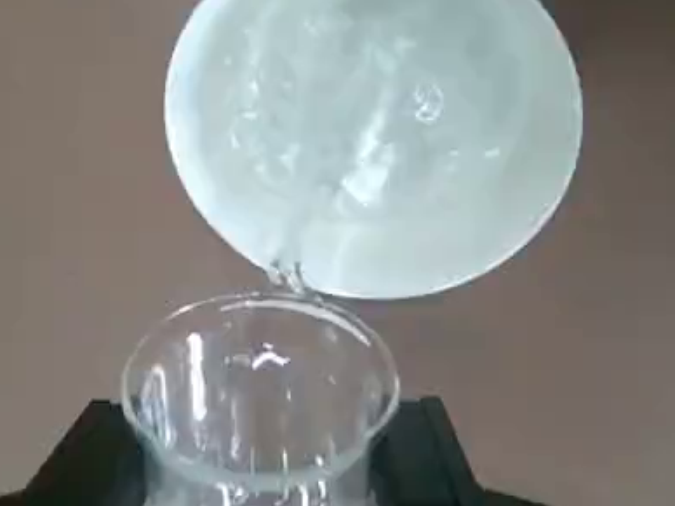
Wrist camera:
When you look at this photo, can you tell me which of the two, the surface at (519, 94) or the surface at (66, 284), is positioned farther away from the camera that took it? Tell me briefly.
The surface at (66, 284) is further.

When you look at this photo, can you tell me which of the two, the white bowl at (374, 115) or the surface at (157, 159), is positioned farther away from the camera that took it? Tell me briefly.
The surface at (157, 159) is further.

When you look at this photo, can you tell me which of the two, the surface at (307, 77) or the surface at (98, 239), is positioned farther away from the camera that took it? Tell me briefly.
The surface at (98, 239) is further.

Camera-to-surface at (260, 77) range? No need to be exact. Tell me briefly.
Estimated at 20 cm.

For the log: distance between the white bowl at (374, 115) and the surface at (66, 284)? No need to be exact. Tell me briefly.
Just about 18 cm.

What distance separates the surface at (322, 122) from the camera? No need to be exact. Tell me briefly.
21 cm or so.

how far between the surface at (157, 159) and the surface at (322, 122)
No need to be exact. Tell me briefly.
Approximately 8 cm.

